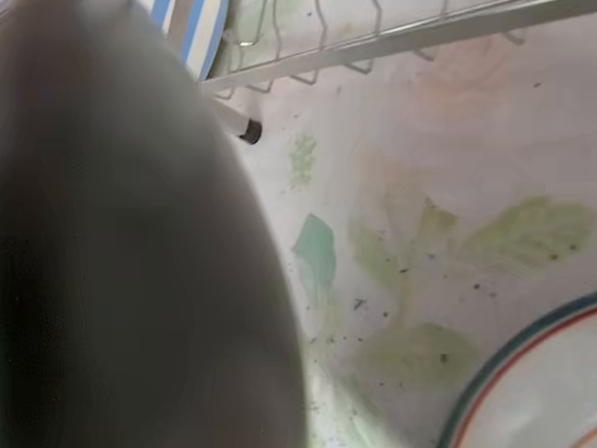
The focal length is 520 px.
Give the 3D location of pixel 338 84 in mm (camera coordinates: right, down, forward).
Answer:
(23, -81, 320)

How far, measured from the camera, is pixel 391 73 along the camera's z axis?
11.56 inches

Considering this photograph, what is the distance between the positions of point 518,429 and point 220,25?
1.076 feet

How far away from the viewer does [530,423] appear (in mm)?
217

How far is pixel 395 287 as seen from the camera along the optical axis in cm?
26.8

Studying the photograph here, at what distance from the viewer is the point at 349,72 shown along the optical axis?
0.315 metres

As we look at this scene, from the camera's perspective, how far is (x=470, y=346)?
0.237 m

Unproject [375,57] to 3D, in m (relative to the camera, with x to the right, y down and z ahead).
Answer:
(0.043, -0.091, 0.302)

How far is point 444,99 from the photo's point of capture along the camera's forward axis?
268 mm

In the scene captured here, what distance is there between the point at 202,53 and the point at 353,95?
17.0 centimetres

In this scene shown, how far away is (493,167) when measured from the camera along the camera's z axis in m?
0.246

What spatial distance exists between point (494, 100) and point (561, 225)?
0.063 m

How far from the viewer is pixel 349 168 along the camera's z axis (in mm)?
301

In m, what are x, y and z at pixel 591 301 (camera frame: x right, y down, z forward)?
(0.109, 0.027, 0.209)

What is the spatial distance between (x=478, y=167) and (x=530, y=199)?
0.028 m

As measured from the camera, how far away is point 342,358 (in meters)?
0.281
